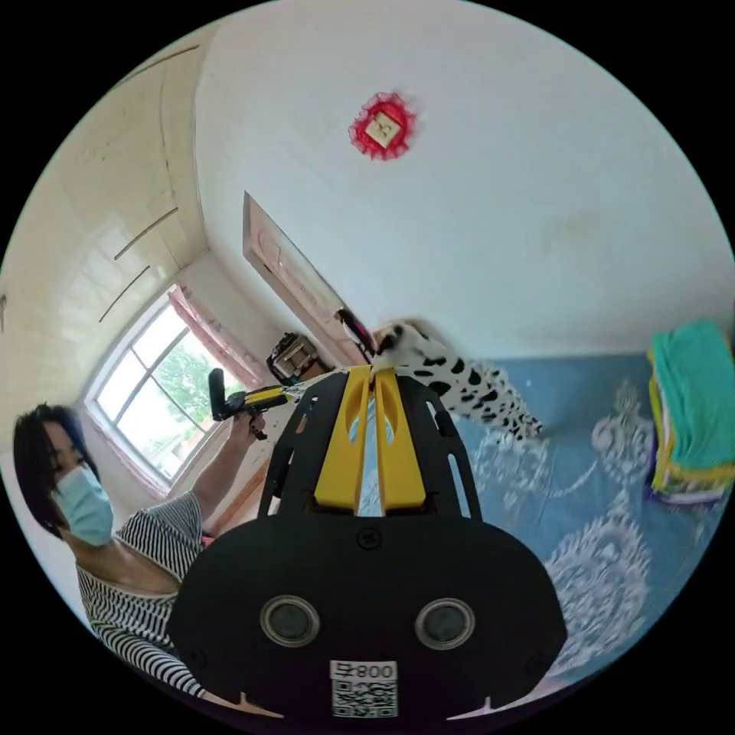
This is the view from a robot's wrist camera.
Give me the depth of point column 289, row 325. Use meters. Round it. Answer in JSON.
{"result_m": 3.3}
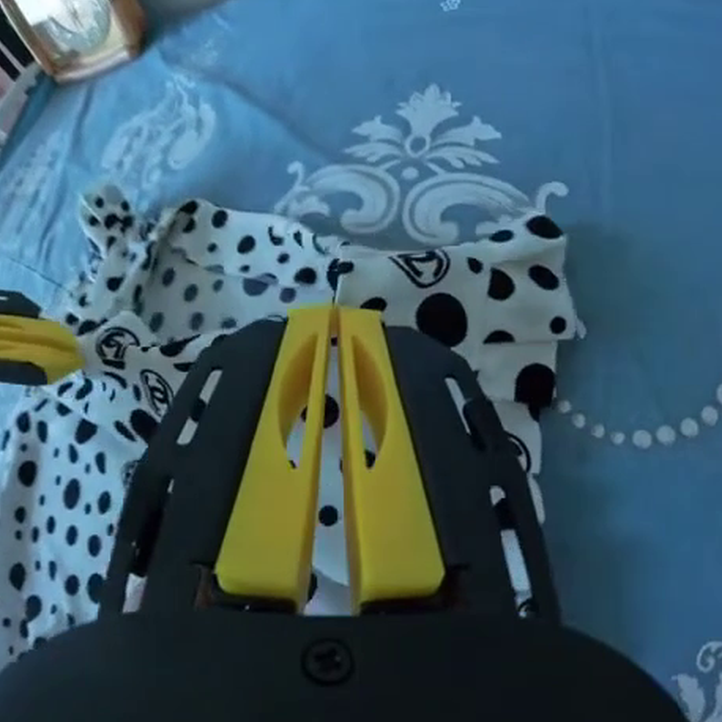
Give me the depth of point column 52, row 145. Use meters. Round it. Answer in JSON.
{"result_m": 0.8}
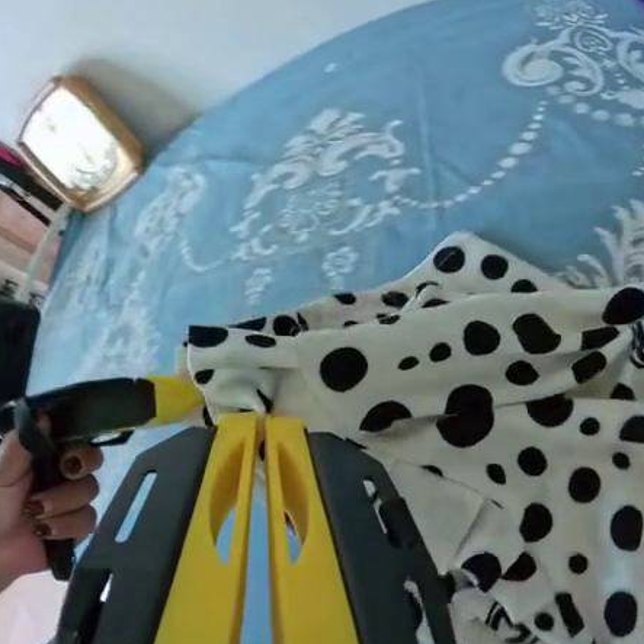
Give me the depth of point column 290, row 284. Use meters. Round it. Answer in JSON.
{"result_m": 0.6}
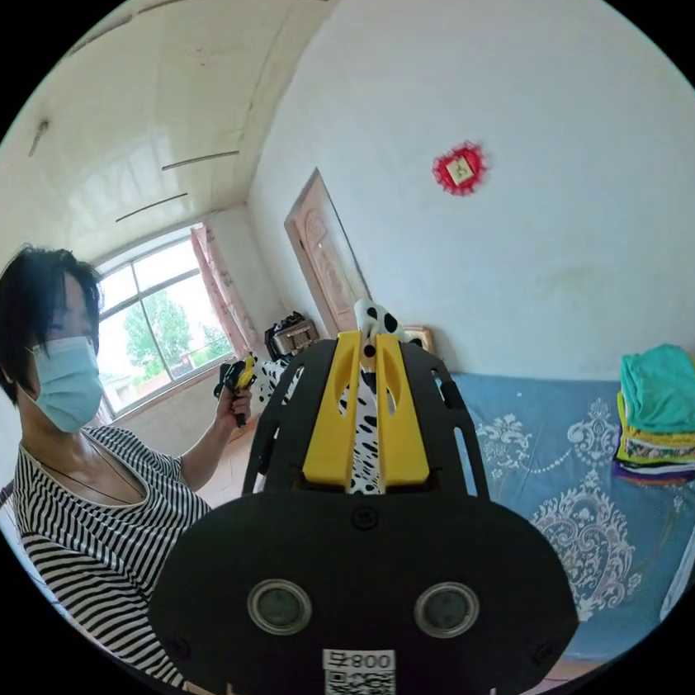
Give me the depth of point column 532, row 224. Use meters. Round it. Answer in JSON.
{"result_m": 0.8}
